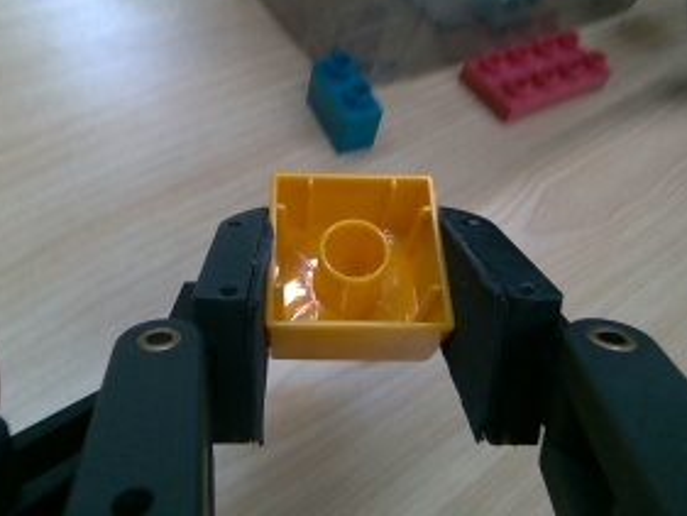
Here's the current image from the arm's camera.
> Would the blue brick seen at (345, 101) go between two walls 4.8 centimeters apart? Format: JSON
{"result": true}
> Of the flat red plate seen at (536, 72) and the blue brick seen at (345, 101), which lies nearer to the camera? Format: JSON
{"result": "blue brick"}
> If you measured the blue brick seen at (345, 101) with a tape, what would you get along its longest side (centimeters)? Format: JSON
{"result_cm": 3.8}
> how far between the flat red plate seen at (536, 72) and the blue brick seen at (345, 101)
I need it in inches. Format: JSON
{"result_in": 3.7}
